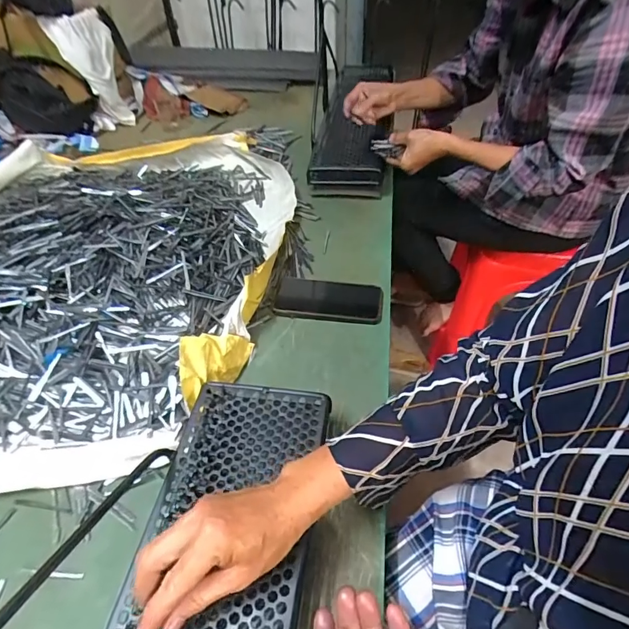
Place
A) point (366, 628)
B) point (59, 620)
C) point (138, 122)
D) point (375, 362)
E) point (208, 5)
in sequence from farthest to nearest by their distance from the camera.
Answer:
point (208, 5) > point (138, 122) > point (375, 362) > point (59, 620) > point (366, 628)

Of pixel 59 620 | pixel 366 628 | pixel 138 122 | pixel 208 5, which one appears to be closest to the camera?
pixel 366 628

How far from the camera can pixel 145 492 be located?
18.54 inches

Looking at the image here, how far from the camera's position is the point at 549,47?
65.6cm

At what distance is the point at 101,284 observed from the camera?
66.0cm

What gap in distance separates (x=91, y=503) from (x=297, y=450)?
239mm

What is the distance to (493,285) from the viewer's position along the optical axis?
102.3 centimetres

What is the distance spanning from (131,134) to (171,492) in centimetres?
108.3

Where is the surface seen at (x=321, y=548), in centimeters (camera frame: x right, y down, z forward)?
(0.7, 23.5, 42.3)

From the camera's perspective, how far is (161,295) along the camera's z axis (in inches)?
26.05

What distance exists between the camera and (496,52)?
872mm

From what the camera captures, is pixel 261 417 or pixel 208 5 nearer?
pixel 261 417

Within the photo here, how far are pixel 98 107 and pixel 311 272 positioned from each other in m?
0.884

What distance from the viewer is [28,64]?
1.137 meters

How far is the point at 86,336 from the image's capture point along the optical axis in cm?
59.0

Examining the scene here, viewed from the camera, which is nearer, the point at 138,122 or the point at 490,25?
the point at 490,25

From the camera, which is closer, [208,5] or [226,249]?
[226,249]

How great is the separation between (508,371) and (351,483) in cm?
15.8

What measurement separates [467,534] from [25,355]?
1.978 feet

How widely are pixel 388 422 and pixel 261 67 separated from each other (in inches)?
52.91

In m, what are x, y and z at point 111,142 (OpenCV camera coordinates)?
(-0.563, -0.476, 1.169)

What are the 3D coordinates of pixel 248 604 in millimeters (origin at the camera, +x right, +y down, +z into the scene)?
(-53, 230, 335)

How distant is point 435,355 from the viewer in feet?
4.218
